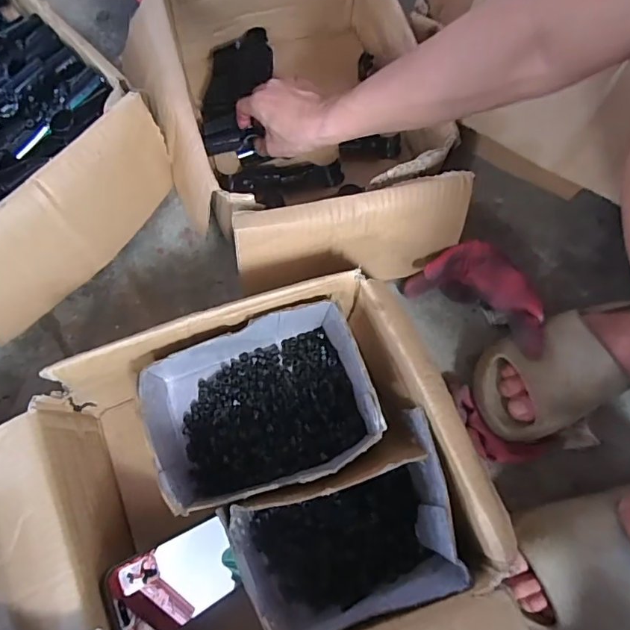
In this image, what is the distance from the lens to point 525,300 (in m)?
0.553

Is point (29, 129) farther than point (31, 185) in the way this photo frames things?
Yes

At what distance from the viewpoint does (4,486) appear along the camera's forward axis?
388mm

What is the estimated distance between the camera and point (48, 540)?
0.370 meters

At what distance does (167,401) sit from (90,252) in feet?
0.659

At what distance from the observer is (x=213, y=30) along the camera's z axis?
64.9 cm

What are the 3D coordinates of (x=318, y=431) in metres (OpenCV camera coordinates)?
(0.003, 0.125, 0.512)

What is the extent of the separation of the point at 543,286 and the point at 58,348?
589mm

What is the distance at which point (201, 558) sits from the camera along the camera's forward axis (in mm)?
635

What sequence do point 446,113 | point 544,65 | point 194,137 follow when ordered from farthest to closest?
point 194,137, point 446,113, point 544,65

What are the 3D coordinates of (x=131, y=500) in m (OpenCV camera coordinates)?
(-0.191, 0.192, 0.486)

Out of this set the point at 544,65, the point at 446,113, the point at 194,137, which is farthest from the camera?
the point at 194,137

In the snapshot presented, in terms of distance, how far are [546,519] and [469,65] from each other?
1.413ft

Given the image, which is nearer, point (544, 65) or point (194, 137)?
point (544, 65)

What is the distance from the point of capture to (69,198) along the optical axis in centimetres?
49.5

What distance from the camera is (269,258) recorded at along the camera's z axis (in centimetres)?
50.6

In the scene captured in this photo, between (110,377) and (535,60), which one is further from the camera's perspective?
(110,377)

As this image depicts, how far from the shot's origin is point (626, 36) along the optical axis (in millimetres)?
325

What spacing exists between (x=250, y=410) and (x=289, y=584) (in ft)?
0.593

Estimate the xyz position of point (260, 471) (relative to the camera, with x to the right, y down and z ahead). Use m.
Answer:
(-0.057, 0.161, 0.491)

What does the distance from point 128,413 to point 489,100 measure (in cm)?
47.6

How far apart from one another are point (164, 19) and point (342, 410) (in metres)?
0.498

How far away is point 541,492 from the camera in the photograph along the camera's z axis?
0.548 m
